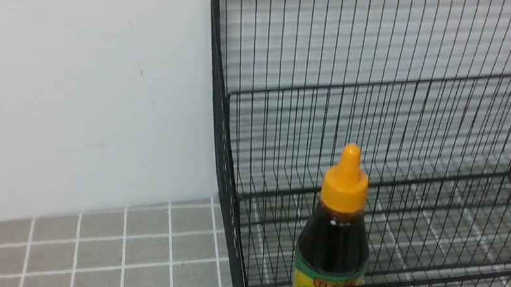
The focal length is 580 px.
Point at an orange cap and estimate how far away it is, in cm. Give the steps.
Position in the image: (345, 180)
Opposite edges: (340, 212), (352, 144)
Size in pixels = √((352 − 340)² + (212 − 144)²) = 69 px
Actual size ≈ 4.9 cm
Distance = focal length × actual size ÷ size in pixels = 580 × 4.9 ÷ 69 = 41.2 cm
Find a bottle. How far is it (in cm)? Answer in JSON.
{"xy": [330, 247], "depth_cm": 43.0}
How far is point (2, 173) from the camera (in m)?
0.582
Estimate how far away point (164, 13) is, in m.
0.500
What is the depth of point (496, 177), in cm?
70.2
